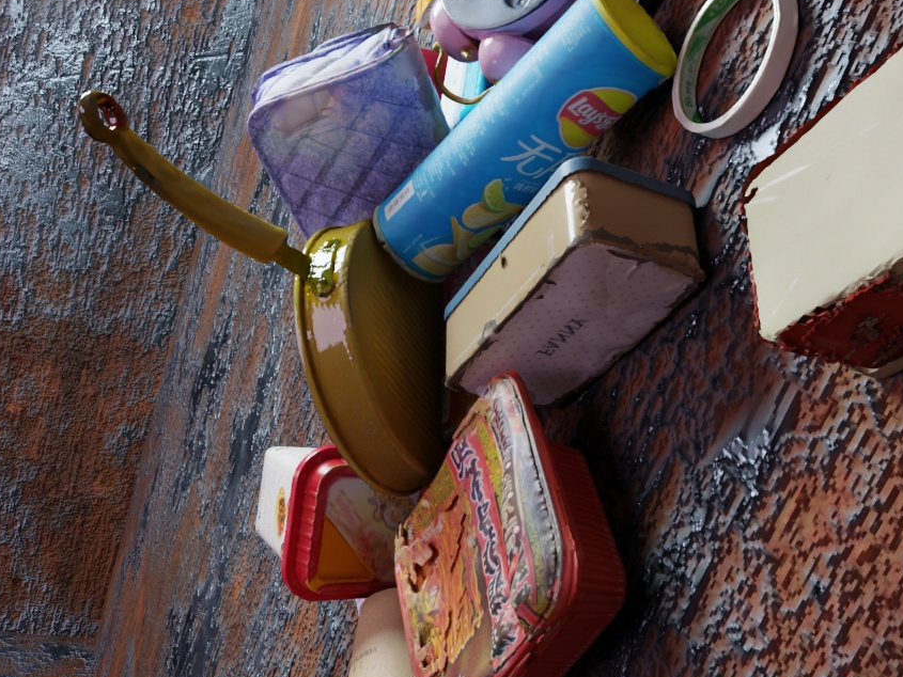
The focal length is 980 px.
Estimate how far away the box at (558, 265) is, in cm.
56.1
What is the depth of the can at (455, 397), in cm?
69.2
